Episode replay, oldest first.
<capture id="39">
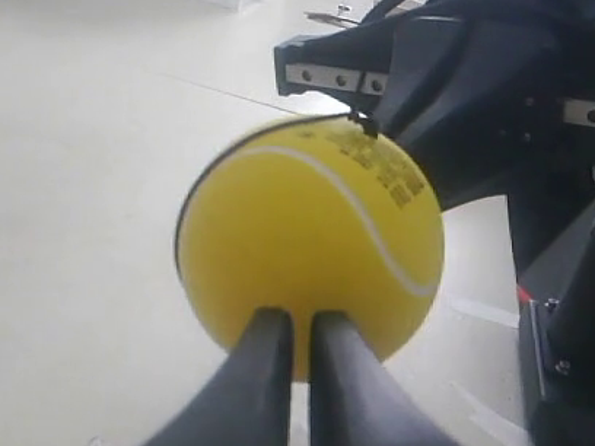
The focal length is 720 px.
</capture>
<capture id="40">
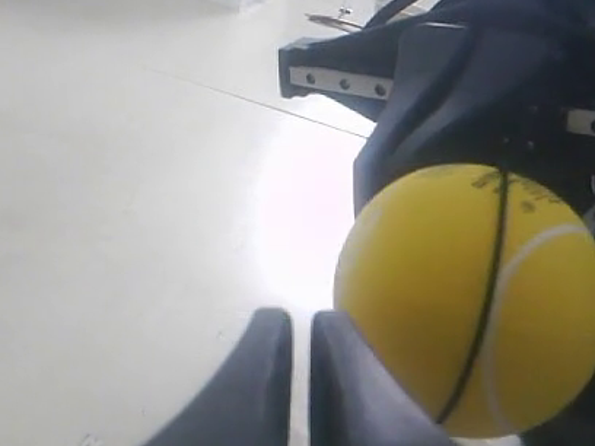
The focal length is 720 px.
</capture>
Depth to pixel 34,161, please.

59.6 cm

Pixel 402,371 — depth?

15.4 cm

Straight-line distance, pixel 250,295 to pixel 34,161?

23.2 cm

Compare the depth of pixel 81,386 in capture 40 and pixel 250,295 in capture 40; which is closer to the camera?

pixel 81,386 in capture 40

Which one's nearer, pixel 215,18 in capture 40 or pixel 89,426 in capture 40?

pixel 89,426 in capture 40

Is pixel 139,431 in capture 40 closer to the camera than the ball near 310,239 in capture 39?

no

